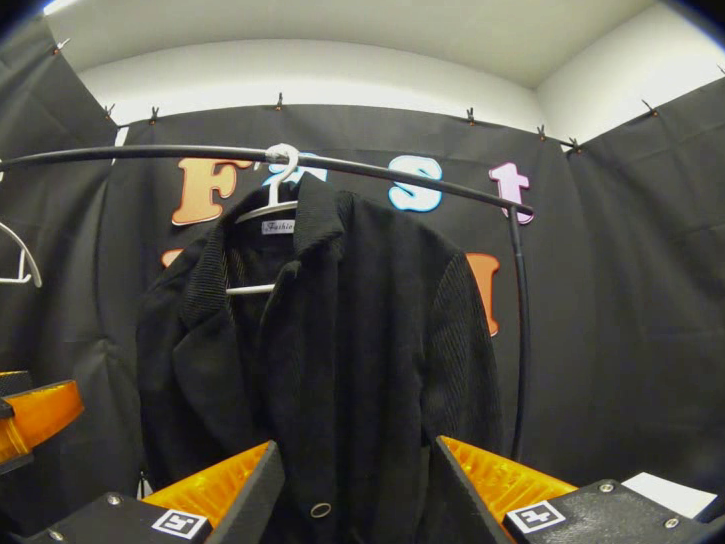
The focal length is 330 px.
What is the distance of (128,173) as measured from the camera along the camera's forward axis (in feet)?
3.169

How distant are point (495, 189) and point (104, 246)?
1.495 m

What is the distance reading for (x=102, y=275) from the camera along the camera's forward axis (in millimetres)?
886

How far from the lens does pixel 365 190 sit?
3.562ft

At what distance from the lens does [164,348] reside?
0.989 ft

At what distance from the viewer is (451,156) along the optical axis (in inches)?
44.75

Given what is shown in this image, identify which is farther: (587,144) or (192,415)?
(587,144)

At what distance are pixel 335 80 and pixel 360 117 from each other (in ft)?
2.149

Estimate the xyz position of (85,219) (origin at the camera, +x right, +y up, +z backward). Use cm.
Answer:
(-101.1, 24.7, -83.3)

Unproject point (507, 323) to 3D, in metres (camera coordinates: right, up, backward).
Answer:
(0.501, -0.193, -1.009)

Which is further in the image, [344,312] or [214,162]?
[214,162]

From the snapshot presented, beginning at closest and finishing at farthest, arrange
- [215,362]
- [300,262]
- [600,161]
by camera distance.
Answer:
1. [300,262]
2. [215,362]
3. [600,161]

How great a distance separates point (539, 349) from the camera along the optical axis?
987 millimetres

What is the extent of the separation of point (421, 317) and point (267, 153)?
296 mm

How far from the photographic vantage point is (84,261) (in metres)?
0.827

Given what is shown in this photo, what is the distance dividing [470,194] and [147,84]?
1.768 meters

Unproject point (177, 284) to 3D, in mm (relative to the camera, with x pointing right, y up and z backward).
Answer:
(-230, -14, -352)

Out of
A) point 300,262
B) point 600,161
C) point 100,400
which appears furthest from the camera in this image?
point 600,161

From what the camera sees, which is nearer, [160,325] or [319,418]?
[319,418]

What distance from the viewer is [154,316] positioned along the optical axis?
1.060 ft

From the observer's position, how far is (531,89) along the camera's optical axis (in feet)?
6.199

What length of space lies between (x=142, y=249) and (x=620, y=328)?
6.100 feet

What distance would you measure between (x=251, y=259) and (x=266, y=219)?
0.182 feet
